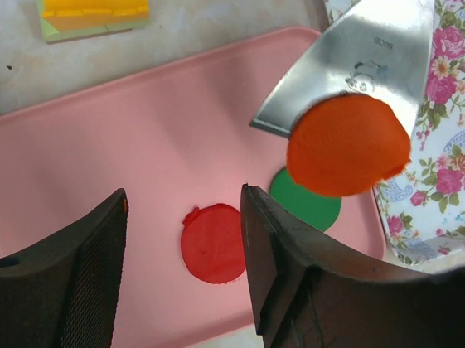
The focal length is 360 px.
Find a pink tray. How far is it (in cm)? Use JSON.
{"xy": [150, 134], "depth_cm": 28.3}
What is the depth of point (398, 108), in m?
0.170
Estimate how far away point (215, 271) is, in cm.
29.2
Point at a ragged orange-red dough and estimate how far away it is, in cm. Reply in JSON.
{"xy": [350, 140], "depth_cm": 17.0}
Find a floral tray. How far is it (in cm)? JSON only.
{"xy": [450, 207], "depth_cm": 30.7}
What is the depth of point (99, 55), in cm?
27.7
